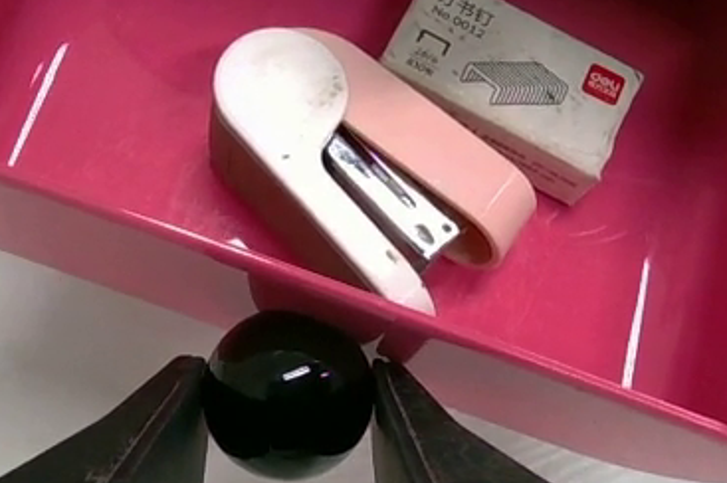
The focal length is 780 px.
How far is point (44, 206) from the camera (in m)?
0.123
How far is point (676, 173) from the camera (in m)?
0.176
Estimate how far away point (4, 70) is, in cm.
15.1
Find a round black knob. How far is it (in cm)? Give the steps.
Position in the image: (286, 394)
Edge pixels: (209, 366), (365, 428)
Apparent size = √((365 - 209)² + (428 - 366)²) = 168 px
True size ≈ 2.8 cm
Depth = focal length · true size / apparent size = 780 · 2.8 / 168 = 13.0 cm
